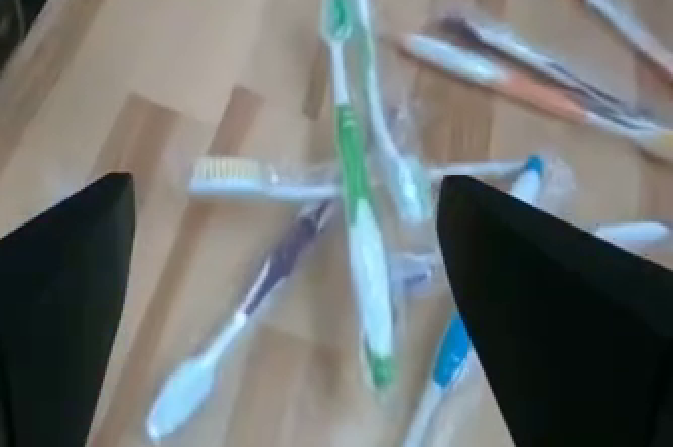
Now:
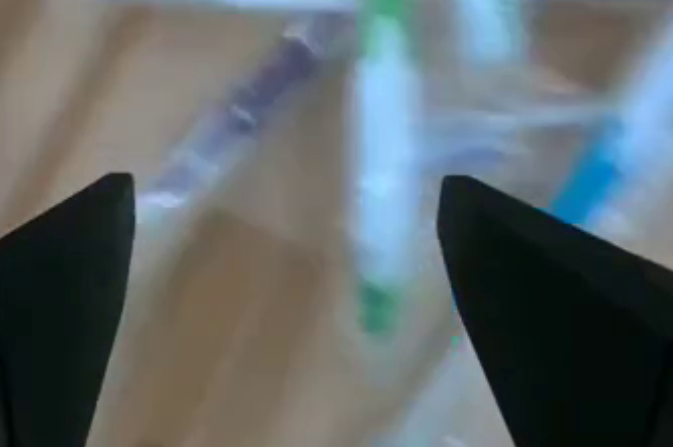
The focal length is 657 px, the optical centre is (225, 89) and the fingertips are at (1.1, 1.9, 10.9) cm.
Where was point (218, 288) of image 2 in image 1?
[275, 375]
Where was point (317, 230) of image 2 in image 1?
[327, 332]
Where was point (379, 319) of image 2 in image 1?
[381, 374]
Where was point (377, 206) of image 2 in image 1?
[371, 307]
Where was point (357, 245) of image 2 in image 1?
[364, 330]
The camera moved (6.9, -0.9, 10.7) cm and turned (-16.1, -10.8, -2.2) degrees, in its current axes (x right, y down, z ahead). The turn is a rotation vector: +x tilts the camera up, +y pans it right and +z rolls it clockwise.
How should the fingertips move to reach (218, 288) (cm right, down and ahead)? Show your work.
Match in image 1: (275, 375)
Lens distortion: small
Corrected for the turn = (275, 375) rotated by (16.1, 10.8, 2.2) degrees = (387, 183)
Shift in x = 387 − 218 = 169 px
Pixels from centre = 387 − 225 = 162 px
Depth = (focal length × move right − pixels from centre × move ahead) / shift = (657 × 6.9 − 162 × 10.7) / 169 = (4533.3 − 1733.4) / 169 = 2799.9 / 169 = 16.6 cm
Right of the camera = (x − centre x) × depth / focal length = (218 − 225) × 16.6 / 657 = -0.2 cm
Down from the camera = (y − centre y) × depth / focal length = (288 − 89) × 16.6 / 657 = 5.0 cm
Offset = (right, down, depth) − fingertips = (-0.2, 5.0, 16.6) − (1.1, 1.9, 10.9) = (-1.3, 3.1, 5.7) cm
If I closed now, would that point be between the fingertips? no
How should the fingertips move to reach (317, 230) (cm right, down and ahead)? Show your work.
Match in image 1: (327, 332)
Lens distortion: small
Corrected for the turn = (327, 332) rotated by (16.1, 10.8, 2.2) degrees = (443, 149)
Shift in x = 443 − 317 = 126 px
Pixels from centre = 443 − 225 = 218 px
Depth = (focal length × move right − pixels from centre × move ahead) / shift = (657 × 6.9 − 218 × 10.7) / 126 = (4533.3 − 2332.6) / 126 = 2200.7 / 126 = 17.5 cm
Right of the camera = (x − centre x) × depth / focal length = (317 − 225) × 17.5 / 657 = 2.5 cm
Down from the camera = (y − centre y) × depth / focal length = (230 − 89) × 17.5 / 657 = 3.8 cm
Offset = (right, down, depth) − fingertips = (2.5, 3.8, 17.5) − (1.1, 1.9, 10.9) = (1.4, 1.9, 6.6) cm
If I closed now, would that point be between the fingertips? no
